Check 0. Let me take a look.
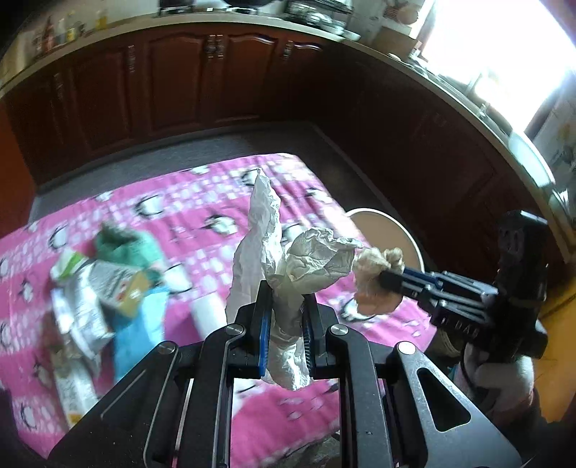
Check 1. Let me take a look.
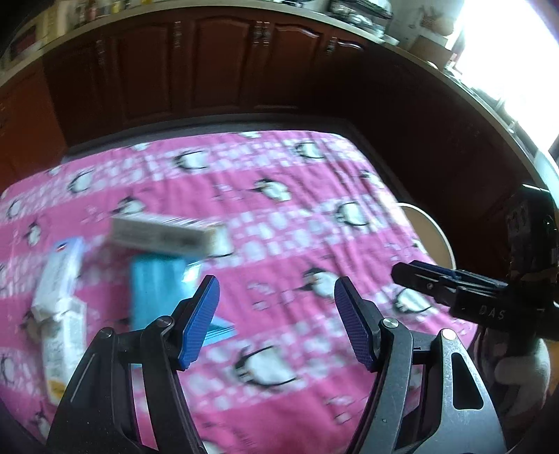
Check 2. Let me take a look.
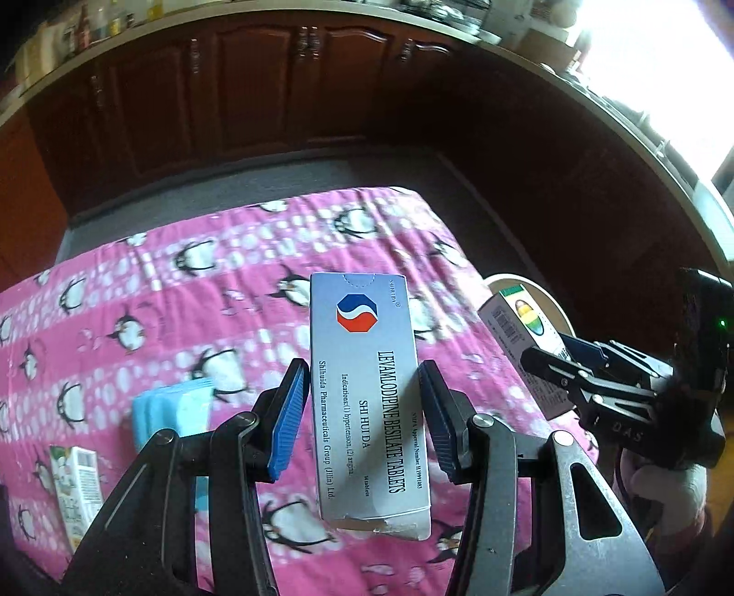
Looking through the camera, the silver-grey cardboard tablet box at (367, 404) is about 10.3 centimeters away.
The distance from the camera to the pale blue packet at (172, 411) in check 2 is 16.4 centimeters.
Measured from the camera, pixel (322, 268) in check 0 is 10.9 centimeters away.
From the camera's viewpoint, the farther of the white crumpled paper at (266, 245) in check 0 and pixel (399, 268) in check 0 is pixel (399, 268) in check 0.
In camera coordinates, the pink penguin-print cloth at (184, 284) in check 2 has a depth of 25.3 centimeters.
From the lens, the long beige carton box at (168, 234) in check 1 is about 17.0 centimeters away.
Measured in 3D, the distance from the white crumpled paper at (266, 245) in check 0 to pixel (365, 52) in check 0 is 140.8 centimeters.
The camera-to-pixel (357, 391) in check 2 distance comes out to 10.5 centimeters.
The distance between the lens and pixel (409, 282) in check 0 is 17.0 centimeters.
